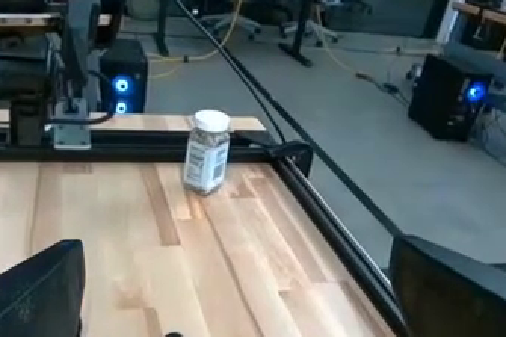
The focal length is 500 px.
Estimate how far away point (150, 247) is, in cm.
55.7
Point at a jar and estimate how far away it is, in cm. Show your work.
Pixel: (207, 153)
Opposite edges: (200, 192), (215, 110)
Apparent size = sqrt((215 - 200)^2 + (192 - 110)^2) = 83 px
Actual size: about 11.0 cm
Distance = focal length * actual size / apparent size = 500 * 11.0 / 83 = 66.3 cm
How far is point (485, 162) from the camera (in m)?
3.204
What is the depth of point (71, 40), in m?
0.394
